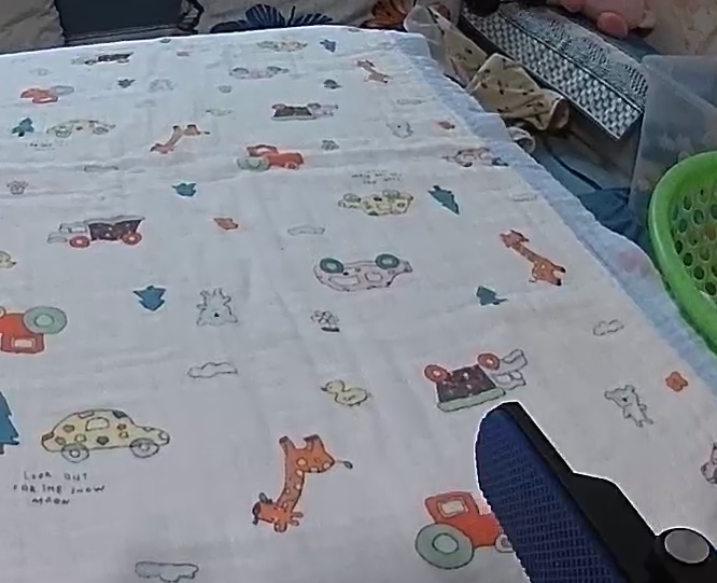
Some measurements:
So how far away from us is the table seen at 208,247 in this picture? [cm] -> 36.3
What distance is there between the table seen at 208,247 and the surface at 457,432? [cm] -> 17.2
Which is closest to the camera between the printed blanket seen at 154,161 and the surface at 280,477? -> surface at 280,477
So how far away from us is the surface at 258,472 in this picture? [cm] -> 25.7
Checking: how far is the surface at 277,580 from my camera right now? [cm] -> 22.3
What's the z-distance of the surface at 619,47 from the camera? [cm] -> 114.7
